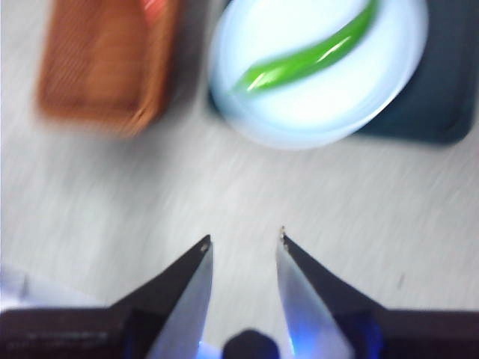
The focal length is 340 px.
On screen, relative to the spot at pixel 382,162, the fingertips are lower.
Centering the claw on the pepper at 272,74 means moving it 1.1 in to the right and 1.8 in up.
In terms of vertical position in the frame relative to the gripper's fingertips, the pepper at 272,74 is further up.
